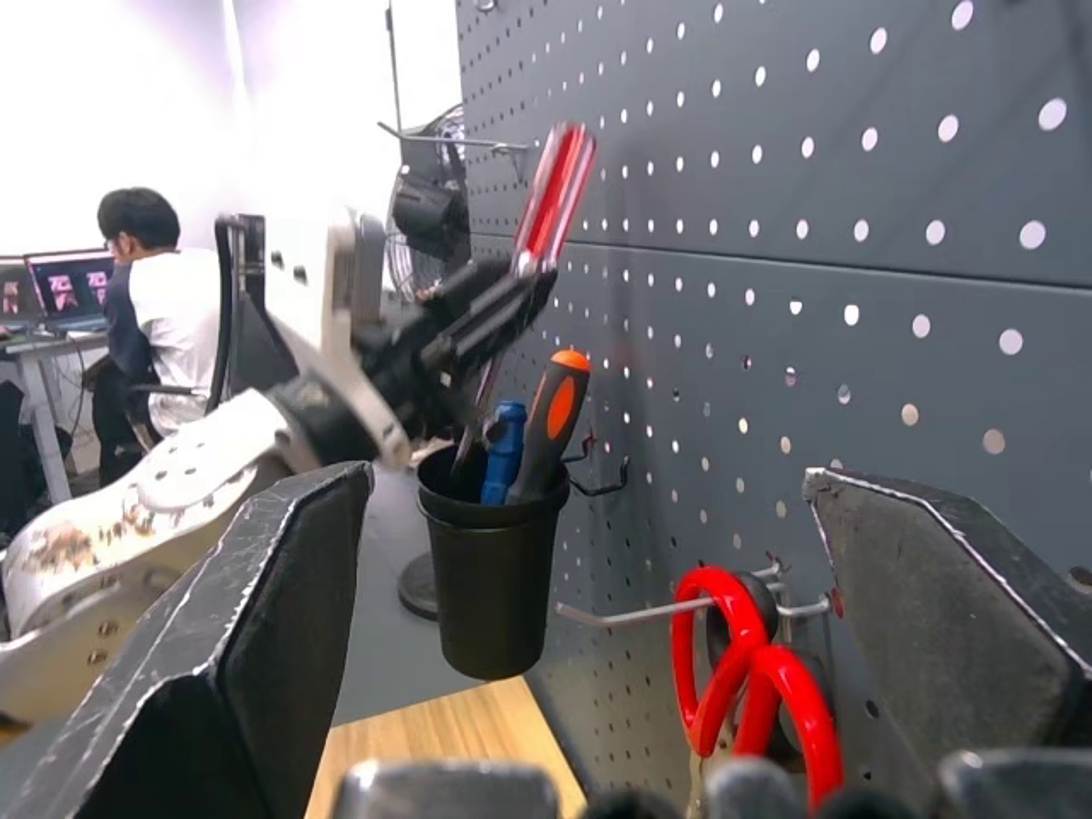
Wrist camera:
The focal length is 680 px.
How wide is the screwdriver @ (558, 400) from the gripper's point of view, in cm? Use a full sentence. A grasp on the screwdriver @ (558, 400) requires a jaw opening of about 2.3 centimetres.
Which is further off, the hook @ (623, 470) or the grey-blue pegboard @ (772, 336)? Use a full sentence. When the hook @ (623, 470) and the grey-blue pegboard @ (772, 336) are compared by camera distance, the farther is the hook.
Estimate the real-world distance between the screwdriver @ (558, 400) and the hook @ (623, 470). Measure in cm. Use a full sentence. Taking depth into account, the screwdriver @ (558, 400) and the hook @ (623, 470) are 5.2 centimetres apart.
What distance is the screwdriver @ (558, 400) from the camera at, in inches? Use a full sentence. Seen from the camera, the screwdriver @ (558, 400) lies at a depth of 13.6 inches.
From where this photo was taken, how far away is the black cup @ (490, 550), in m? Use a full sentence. The z-distance from the camera to the black cup @ (490, 550) is 0.350 metres.
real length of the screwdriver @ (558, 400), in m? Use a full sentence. At full length, the screwdriver @ (558, 400) measures close to 0.082 metres.
